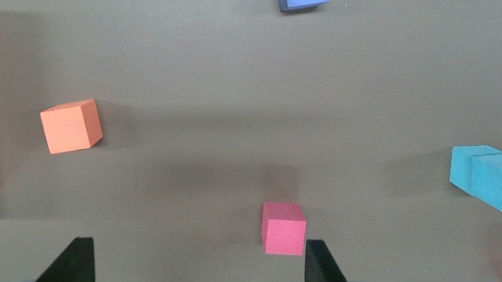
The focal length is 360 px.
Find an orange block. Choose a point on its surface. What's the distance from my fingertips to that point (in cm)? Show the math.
Where the fingertips would meet: pixel (201, 247), depth ≈ 16.4 cm
Orange block: pixel (71, 126), depth ≈ 50.5 cm
Forward = object depth − fingertip depth = 50.5 − 16.4 = 34.1 cm
Right of the fingertips ≈ -20.5 cm
Down from the fingertips ≈ -4.2 cm
Straight-line distance = √(forward² + right² + down²) = √(34.1² + (-20.5)² + (-4.2)²) = 40.0 cm
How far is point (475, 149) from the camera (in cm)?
57.4
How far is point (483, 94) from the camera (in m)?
0.569
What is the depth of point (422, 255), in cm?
62.5
